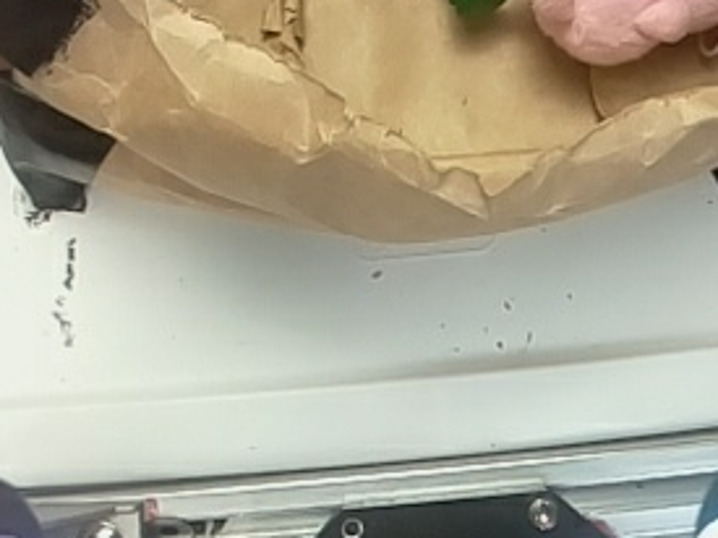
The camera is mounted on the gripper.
- Are the camera and point (429, 484) more than 40 cm apart?
- No.
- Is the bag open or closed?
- It is open
- So how far away from us is point (92, 1) in this picture? Measure in centimeters.
- 16.7 cm.
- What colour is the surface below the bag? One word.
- White
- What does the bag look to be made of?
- It looks to be made of crumpled brown paper.
- Is point (173, 387) nearer to the point the photo was taken from than the paper bag seen at (204, 97)?
- No.
- How far does the camera sit from point (306, 285)? Measure in centimeters.
- 27.4 cm.
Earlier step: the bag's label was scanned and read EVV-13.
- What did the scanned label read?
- The scanned label read EVV-13.
